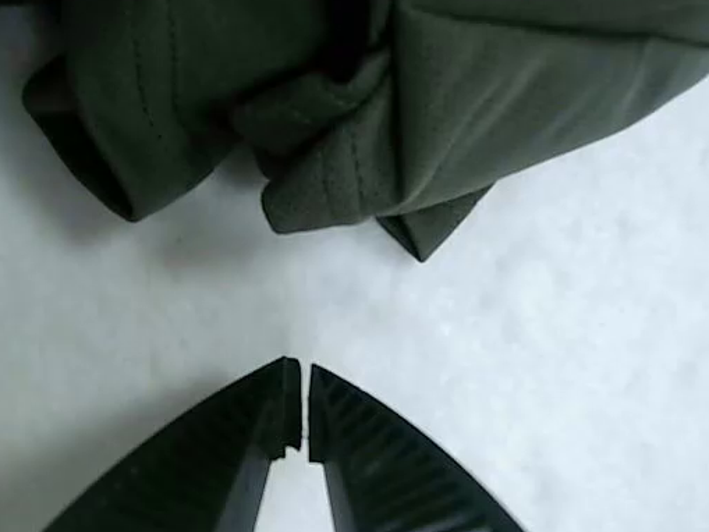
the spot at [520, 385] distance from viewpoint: 14.2 centimeters.
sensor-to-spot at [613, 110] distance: 11.1 centimeters.
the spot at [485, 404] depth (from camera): 14.1 centimeters.
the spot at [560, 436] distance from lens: 14.3 centimeters.
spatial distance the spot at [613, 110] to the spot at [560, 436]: 7.2 centimeters.
